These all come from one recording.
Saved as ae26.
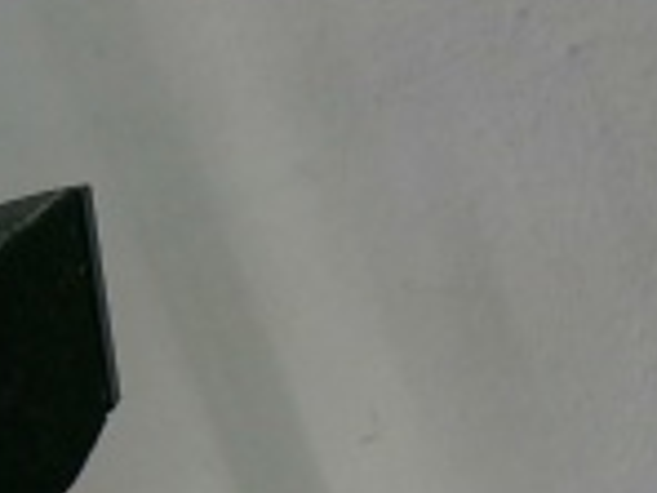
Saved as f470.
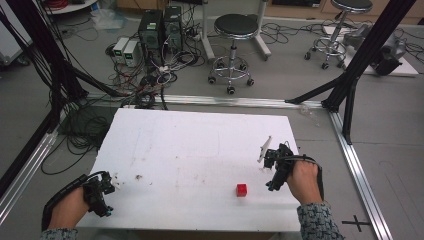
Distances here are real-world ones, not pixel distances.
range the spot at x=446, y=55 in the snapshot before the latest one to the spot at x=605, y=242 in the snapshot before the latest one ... 0.057 m
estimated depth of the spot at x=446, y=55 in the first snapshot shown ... 0.209 m
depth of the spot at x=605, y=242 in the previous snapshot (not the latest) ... 0.218 m
